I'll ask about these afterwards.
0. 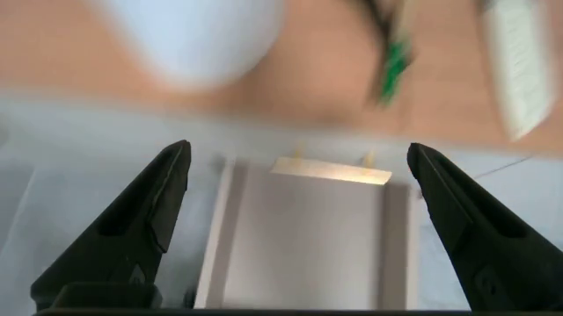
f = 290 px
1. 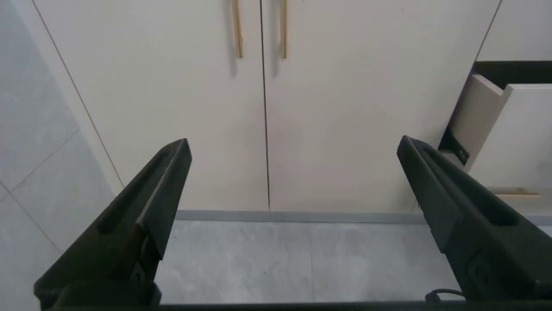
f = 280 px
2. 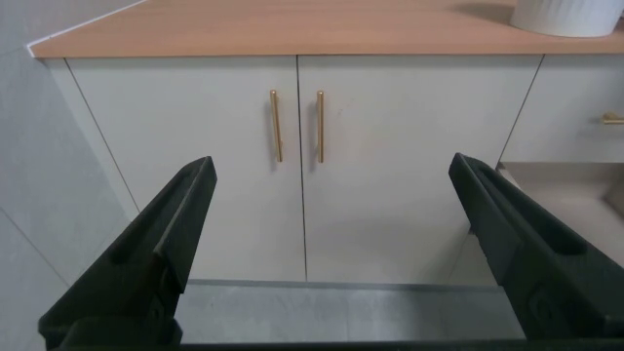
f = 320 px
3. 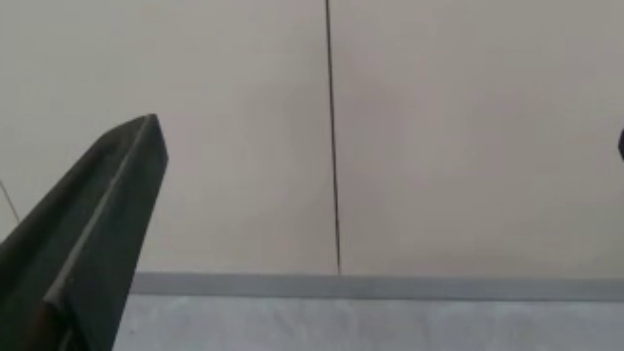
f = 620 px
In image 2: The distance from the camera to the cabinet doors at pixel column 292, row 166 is 66.6 cm.
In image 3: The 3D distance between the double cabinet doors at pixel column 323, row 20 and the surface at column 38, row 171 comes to 38.6 cm.
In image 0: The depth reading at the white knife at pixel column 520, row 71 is 27.6 cm.
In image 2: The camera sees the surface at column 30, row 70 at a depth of 53.4 cm.
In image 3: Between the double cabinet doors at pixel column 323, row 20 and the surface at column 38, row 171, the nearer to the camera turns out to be the double cabinet doors at pixel column 323, row 20.
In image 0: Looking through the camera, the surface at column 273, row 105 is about 27.6 cm away.
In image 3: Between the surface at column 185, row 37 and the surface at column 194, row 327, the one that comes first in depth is the surface at column 185, row 37.
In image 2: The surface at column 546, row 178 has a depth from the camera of 68.4 cm.
